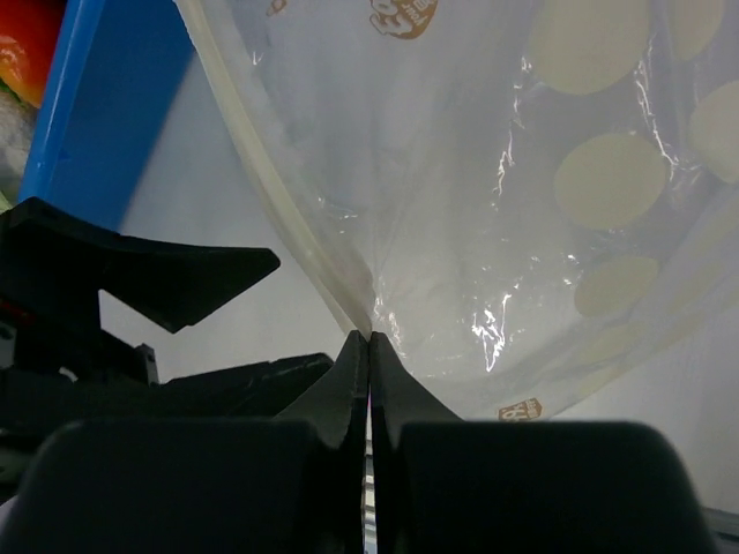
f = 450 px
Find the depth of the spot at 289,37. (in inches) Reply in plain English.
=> It's roughly 11.9 inches from the lens.
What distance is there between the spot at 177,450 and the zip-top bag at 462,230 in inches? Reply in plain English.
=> Roughly 12.0 inches.
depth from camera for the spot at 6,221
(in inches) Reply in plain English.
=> Around 7.8 inches.
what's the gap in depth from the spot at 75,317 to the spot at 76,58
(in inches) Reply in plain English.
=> About 2.3 inches further away.
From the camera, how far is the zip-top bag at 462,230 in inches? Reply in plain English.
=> 12.8 inches.
